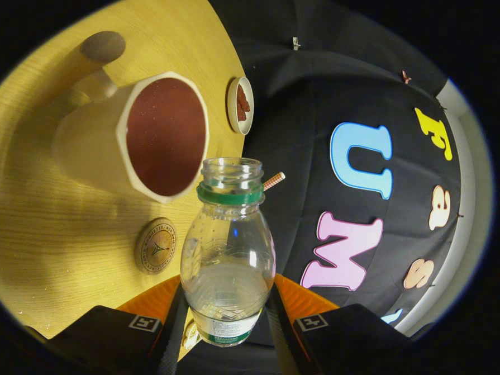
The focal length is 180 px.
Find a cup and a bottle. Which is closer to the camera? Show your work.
Cup: pixel (113, 139), depth ≈ 5.2 cm
Bottle: pixel (227, 266), depth ≈ 9.0 cm
Comparison: 5.2 < 9.0
Closer: cup
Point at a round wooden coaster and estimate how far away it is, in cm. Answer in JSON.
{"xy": [155, 246], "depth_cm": 22.8}
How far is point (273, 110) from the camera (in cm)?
62.3
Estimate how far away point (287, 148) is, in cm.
60.7
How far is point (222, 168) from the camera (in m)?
0.084
